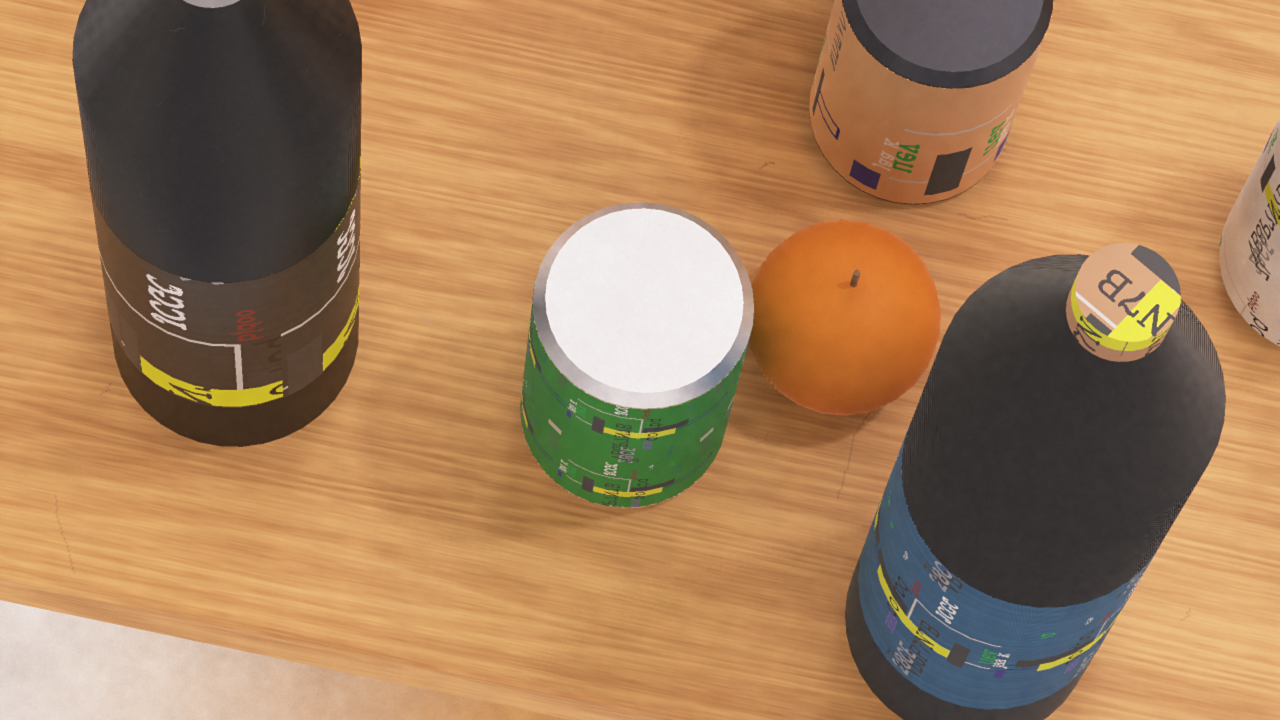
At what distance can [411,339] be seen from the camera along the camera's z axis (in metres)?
1.456

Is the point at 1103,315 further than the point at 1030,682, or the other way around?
the point at 1030,682

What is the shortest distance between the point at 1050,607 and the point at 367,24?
38.0 centimetres

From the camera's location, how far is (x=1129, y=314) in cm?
114.1

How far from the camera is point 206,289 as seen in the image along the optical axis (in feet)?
4.260

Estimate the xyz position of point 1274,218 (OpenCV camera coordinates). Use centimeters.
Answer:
(22.0, -4.9, 140.8)

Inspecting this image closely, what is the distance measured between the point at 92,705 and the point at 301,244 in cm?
102.8

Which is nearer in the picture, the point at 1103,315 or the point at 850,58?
the point at 1103,315

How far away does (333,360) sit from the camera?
1408mm

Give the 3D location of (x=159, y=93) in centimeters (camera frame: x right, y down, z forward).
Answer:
(-14.2, -7.9, 120.2)

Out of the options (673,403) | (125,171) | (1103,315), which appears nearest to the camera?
(1103,315)

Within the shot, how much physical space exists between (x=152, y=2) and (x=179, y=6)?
0.048ft

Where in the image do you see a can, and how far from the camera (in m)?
[634,353], 1.342 m

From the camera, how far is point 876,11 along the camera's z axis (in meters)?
1.393

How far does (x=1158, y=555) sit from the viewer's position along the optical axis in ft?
4.746

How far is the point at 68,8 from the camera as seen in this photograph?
1.494m

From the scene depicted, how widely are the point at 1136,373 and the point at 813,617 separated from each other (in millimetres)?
292

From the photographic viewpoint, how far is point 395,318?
1.459 meters
